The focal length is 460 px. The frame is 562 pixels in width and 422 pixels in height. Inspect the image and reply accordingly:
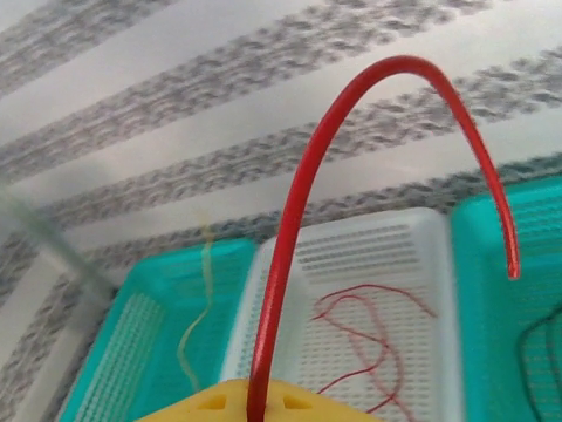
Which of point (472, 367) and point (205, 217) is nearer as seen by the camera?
point (472, 367)

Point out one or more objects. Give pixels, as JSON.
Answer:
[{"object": "thin red cable", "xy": [404, 60]}]

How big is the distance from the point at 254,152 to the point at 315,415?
0.595m

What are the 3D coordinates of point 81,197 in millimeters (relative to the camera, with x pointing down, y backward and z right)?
(-24, -804, -359)

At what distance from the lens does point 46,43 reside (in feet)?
1.928

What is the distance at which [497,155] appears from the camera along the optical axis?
0.581 meters

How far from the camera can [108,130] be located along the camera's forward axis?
0.678 m

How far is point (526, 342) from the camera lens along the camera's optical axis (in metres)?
0.521

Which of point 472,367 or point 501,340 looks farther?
point 501,340

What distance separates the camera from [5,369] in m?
0.783

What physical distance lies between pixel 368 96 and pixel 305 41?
9.9cm

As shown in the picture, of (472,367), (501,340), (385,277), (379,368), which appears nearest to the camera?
(472,367)

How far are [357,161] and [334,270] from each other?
163mm

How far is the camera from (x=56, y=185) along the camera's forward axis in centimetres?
79.4

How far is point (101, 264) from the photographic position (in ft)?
3.142

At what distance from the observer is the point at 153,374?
73.9 cm

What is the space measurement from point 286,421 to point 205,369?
67.1cm

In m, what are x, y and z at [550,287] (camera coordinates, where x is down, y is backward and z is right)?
(0.090, -0.553, 0.313)
